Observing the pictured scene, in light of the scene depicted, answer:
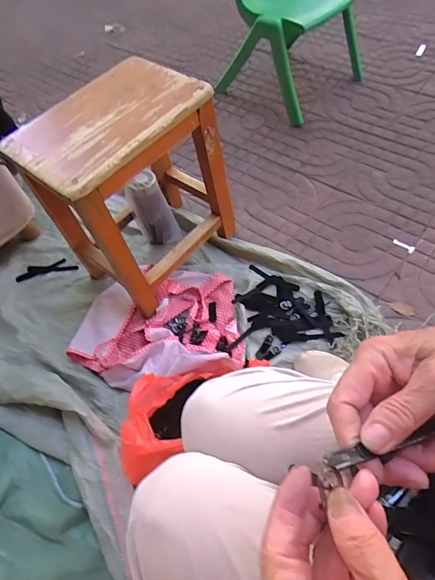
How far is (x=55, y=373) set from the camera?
0.779 m

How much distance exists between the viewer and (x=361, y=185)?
993 mm

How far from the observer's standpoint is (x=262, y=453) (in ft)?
1.102

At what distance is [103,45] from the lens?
1433 millimetres

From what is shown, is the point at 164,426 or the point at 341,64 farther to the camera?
the point at 341,64

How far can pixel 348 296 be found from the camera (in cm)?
80.2

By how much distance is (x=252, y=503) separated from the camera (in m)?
0.300

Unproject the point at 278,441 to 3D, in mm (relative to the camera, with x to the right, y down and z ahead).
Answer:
(53, 131, 335)

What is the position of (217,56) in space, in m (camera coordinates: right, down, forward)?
(0.002, -0.815, 1.344)

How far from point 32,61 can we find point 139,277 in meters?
1.304

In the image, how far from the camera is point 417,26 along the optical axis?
1.280 metres

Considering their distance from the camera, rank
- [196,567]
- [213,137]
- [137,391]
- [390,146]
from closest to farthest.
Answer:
1. [196,567]
2. [137,391]
3. [213,137]
4. [390,146]

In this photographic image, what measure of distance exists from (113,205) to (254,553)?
36.25 inches

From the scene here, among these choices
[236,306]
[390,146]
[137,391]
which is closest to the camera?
[137,391]

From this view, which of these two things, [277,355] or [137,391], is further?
[277,355]

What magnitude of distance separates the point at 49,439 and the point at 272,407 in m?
0.561

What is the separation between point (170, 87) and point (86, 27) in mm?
1194

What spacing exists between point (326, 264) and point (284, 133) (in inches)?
17.77

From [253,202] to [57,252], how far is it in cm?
52.1

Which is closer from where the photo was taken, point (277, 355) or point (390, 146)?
point (277, 355)

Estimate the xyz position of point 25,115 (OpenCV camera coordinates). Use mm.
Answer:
(-653, -596, 1317)

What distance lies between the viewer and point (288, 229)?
3.132ft

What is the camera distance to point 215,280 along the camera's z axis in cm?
87.7
